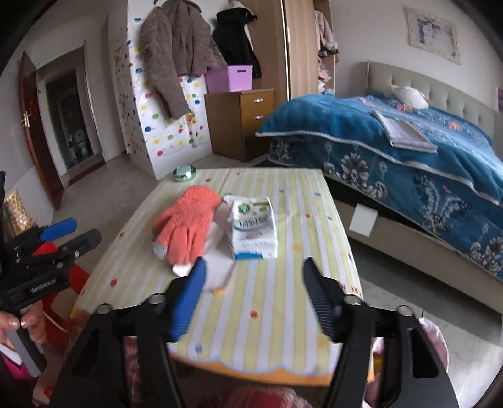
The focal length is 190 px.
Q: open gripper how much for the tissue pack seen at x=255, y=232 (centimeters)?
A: Roughly 6.5cm.
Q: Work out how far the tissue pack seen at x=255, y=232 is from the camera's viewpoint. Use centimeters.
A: Roughly 27.3cm.
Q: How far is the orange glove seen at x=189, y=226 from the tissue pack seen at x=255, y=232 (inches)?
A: Roughly 3.9in.
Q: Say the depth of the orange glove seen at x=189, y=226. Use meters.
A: Roughly 0.281m.
